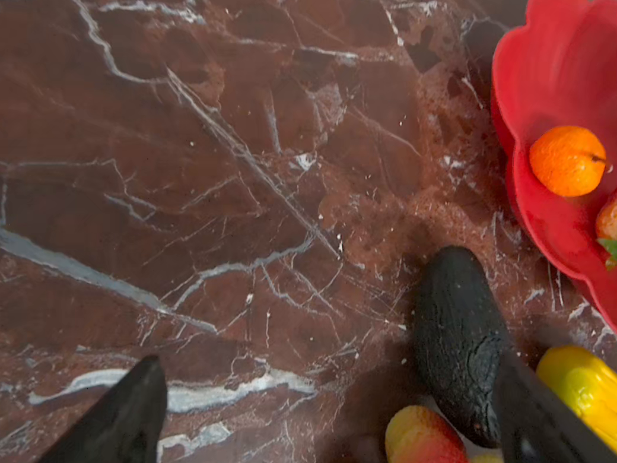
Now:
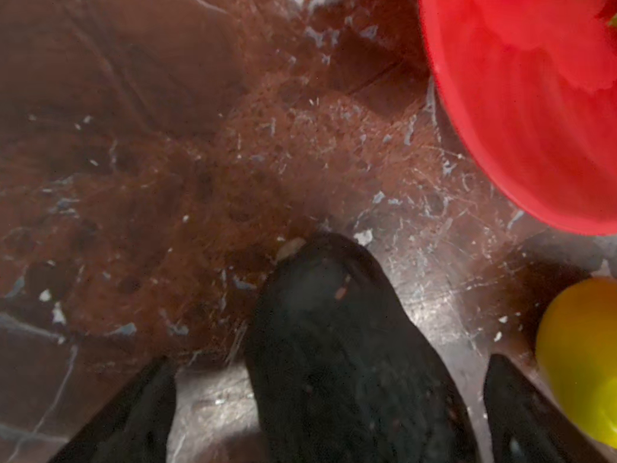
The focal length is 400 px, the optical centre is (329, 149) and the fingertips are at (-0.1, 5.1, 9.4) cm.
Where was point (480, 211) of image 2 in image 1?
[510, 286]
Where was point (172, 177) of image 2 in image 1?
[391, 211]
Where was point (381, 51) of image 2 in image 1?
[475, 193]
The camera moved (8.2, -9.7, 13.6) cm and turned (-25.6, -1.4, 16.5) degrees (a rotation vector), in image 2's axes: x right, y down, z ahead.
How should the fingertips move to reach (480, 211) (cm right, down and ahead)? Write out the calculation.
In image 1: (510, 286)
Lens distortion: small
Corrected for the turn = (510, 286) rotated by (25.6, 1.4, -16.5) degrees = (524, 47)
Disparity in y = 47 - 211 = -164 px
Pixels from centre = 47 - 149 = -102 px
Depth = (focal length * move down - pixels from centre * move ahead) / disparity = (400 * (-9.7) - (-102) * 13.6) / (-164) = (-3880 - (-1387.2)) / (-164) = -2492.8 / (-164) = 15.2 cm
Right of the camera ≈ 5.7 cm
Down from the camera ≈ 2.2 cm
Offset = (right, down, depth) - fingertips = (5.7, 2.2, 15.2) - (-0.1, 5.1, 9.4) = (5.8, -2.9, 5.8) cm
Is that point where the fingertips would close? no
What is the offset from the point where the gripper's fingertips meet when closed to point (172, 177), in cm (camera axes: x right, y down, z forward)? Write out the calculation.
In image 1: (391, 211)
Lens distortion: small
Corrected for the turn = (391, 211) rotated by (25.6, 1.4, -16.5) degrees = (393, 8)
Disparity in x = 393 - 172 = 221 px
Pixels from centre = 393 - 329 = 64 px
Depth = (focal length * move right - pixels from centre * move ahead) / disparity = (400 * 8.2 - 64 * 13.6) / 221 = (3280 - 870.4) / 221 = 2409.6 / 221 = 10.9 cm
Right of the camera = (x - centre x) * depth / focal length = (172 - 329) * 10.9 / 400 = -4.3 cm
Down from the camera = (y - centre y) * depth / focal length = (177 - 149) * 10.9 / 400 = 0.8 cm
Offset = (right, down, depth) - fingertips = (-4.3, 0.8, 10.9) - (-0.1, 5.1, 9.4) = (-4.2, -4.3, 1.5) cm
Is that point where the fingertips would close? no
